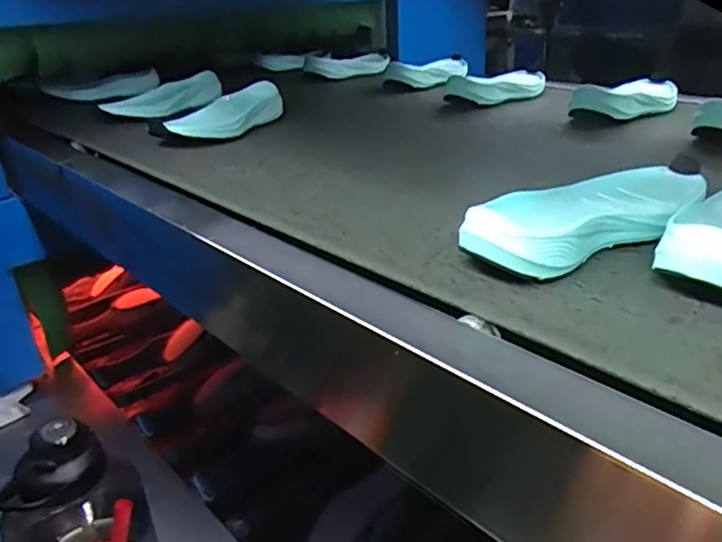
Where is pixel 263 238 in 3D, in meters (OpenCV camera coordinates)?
(-0.074, -0.025, 0.465)

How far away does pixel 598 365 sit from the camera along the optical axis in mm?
308

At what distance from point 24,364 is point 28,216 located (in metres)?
0.447

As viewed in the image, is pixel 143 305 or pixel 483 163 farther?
pixel 143 305

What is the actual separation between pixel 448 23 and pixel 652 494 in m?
1.218

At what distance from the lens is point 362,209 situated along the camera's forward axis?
20.86 inches

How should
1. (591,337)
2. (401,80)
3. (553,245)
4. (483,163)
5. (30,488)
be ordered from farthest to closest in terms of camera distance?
1. (401,80)
2. (483,163)
3. (30,488)
4. (553,245)
5. (591,337)

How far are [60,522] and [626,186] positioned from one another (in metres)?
0.666

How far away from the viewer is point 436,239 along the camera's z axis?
46.7 centimetres

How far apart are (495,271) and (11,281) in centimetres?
93.5

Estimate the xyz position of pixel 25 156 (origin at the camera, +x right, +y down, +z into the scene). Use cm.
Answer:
(-46.1, -15.7, 85.3)

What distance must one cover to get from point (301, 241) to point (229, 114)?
405 mm

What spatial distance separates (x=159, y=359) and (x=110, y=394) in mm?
109

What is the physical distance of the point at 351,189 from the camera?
0.583 metres

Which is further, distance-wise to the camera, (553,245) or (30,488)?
(30,488)

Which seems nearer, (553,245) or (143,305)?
(553,245)

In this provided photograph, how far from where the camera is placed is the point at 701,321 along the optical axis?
1.122 feet

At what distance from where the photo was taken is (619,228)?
0.424 m

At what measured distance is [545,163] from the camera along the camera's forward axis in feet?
2.113

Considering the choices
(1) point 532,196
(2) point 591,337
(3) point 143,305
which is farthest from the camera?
(3) point 143,305

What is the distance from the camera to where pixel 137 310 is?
1.327m

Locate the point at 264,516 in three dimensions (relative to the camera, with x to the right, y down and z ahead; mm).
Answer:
(-130, 332, 821)

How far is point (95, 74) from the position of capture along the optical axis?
105.9 cm
